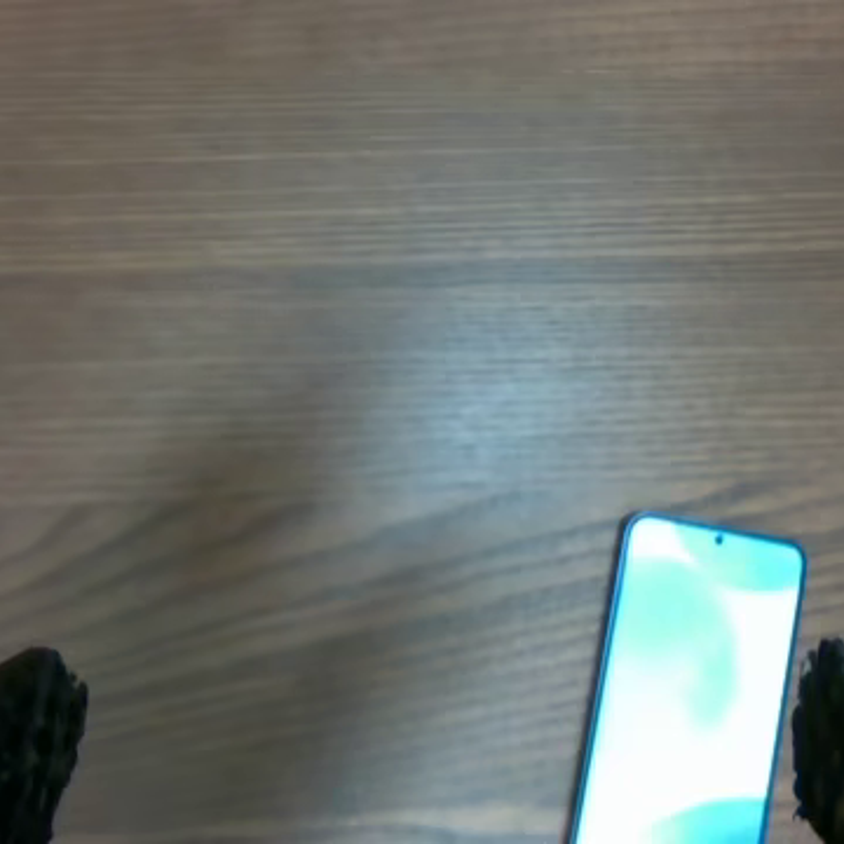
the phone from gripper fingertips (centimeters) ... 23.1
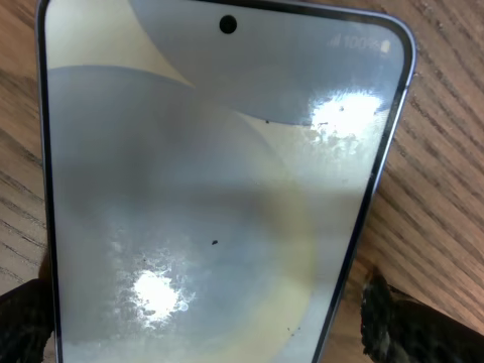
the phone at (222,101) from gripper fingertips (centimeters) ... 5.7
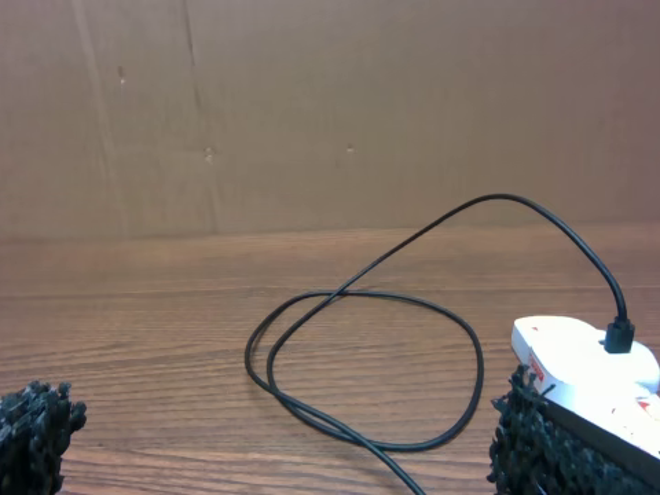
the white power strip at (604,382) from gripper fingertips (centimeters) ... 26.4
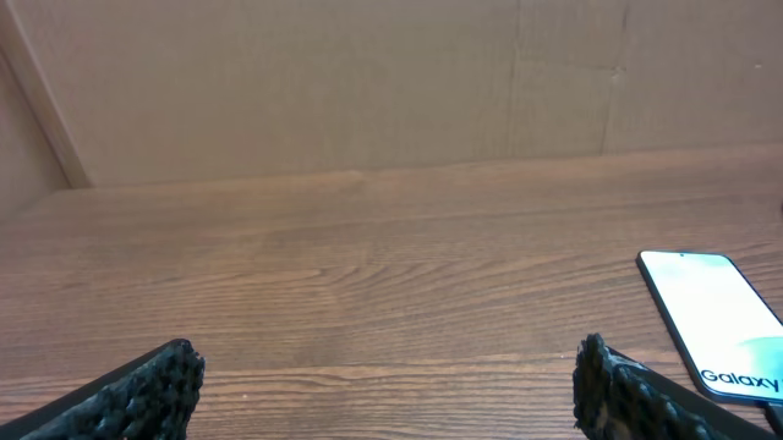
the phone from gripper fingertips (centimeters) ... 31.3
